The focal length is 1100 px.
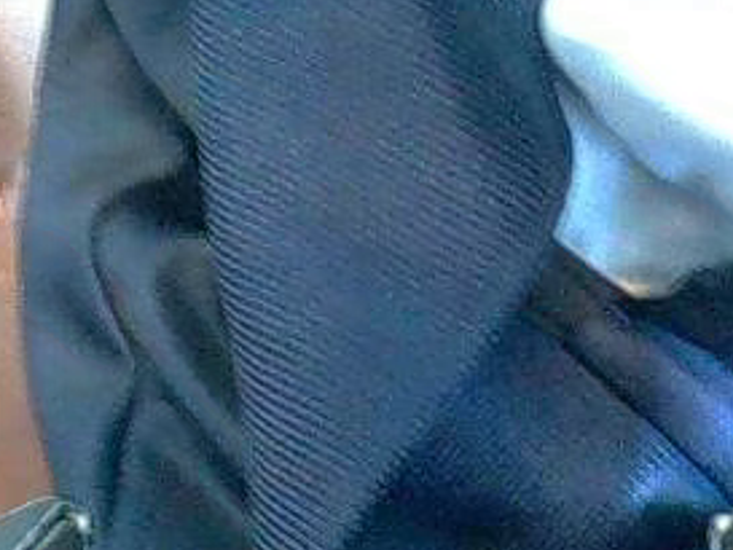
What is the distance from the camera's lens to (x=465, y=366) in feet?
0.33

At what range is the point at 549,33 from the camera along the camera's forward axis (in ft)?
0.29

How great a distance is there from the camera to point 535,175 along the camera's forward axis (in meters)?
0.10

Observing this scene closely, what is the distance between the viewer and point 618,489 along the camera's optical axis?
11.5 cm

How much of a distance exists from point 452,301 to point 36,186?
0.10 metres

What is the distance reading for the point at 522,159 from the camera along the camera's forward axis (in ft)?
0.32

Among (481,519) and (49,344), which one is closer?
(481,519)

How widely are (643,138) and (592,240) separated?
0.057 feet

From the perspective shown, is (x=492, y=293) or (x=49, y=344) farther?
(x=49, y=344)

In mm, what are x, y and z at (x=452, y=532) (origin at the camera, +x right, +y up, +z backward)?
(9, -27, -113)

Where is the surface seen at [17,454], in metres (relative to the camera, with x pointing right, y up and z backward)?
(-0.057, -0.029, -0.175)

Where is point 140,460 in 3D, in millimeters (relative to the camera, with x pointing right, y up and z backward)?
(-29, -24, -137)

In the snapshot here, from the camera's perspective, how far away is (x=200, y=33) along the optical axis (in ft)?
0.37

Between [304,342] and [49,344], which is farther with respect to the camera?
[49,344]

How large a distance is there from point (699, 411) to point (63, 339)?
9.1 centimetres

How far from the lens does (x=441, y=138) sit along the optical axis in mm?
101

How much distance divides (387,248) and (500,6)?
0.079 feet

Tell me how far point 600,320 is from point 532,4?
0.04 m

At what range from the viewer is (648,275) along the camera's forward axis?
114mm

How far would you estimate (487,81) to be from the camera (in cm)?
9.7
